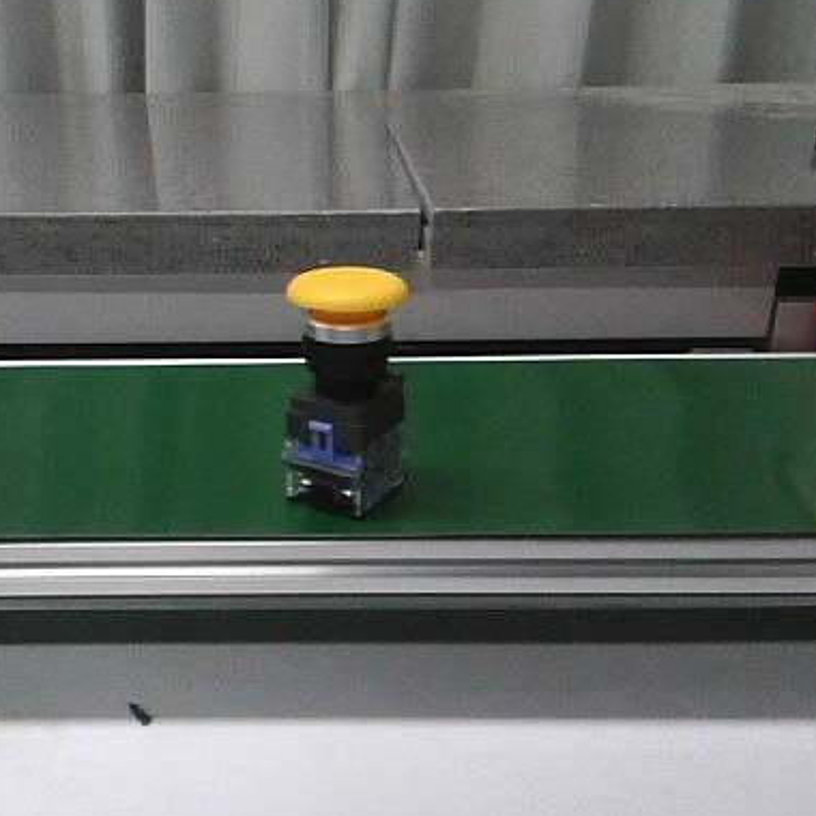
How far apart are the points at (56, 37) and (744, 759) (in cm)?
122.0
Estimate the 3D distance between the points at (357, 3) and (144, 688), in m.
1.000
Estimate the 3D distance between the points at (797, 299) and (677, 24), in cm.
71.2
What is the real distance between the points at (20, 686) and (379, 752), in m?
0.130
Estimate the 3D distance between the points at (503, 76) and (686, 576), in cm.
103.7
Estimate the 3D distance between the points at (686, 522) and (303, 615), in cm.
14.8
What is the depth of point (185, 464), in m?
0.385
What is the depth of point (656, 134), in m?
1.286
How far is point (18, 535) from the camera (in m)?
0.342
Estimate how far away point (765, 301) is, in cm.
67.1
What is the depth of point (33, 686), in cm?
37.8
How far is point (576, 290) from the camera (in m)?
0.672
